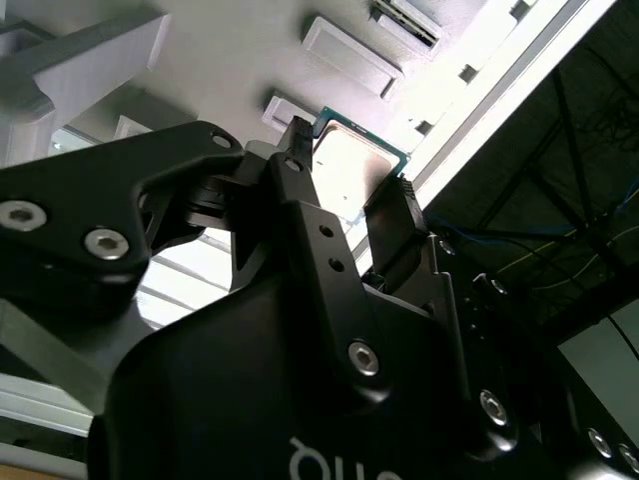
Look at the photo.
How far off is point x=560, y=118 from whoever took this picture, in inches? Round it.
42 inches.

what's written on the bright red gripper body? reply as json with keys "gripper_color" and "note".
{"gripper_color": "black", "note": "the gripper body isn't red, it's black, with white lettering that's partly cut off at the bottom edge"}

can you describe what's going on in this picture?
a black robot gripper reaches up from the bottom of the view, with a small square chip at its fingertips. behind it is a light grey surface with raised slots and blocks on it. off to the right it's dark, with some loose cables visible.

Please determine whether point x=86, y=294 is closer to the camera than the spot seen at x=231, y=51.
Yes.

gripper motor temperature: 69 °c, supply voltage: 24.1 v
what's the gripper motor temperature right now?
the gripper motor is at 69 °c.

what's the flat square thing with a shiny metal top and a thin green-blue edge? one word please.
cpu

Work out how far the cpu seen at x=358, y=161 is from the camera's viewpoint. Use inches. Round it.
6 inches.

